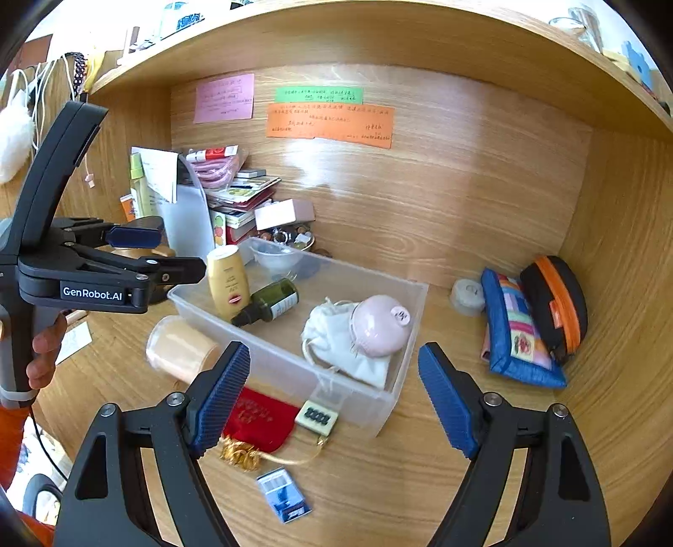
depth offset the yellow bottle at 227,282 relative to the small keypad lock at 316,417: 0.060m
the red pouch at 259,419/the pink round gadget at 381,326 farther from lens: the pink round gadget
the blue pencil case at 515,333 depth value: 0.244m
